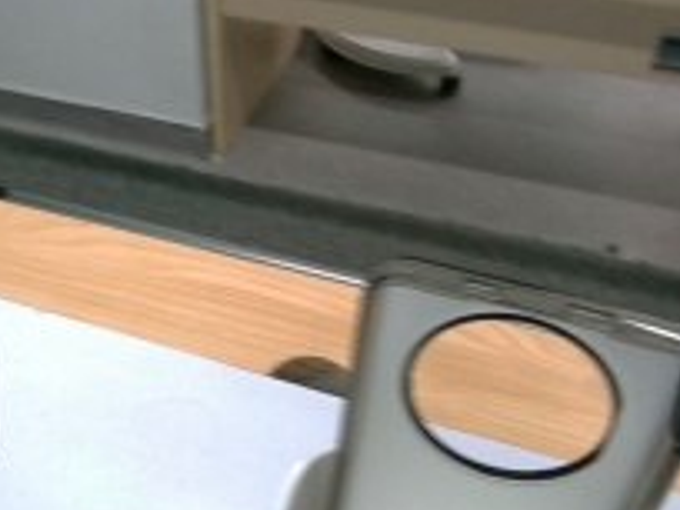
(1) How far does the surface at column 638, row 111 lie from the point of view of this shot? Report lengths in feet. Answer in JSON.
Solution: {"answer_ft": 6.3}
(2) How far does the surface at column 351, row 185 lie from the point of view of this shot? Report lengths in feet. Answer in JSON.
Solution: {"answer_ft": 5.3}
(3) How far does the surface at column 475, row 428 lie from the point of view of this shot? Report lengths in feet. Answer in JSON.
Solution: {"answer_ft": 1.2}
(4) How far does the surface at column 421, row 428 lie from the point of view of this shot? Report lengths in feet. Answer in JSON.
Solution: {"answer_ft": 0.7}
